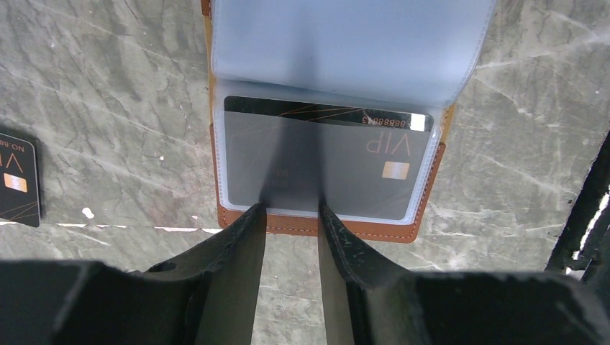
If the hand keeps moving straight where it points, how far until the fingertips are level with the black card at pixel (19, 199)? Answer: approx. 0.4 inches
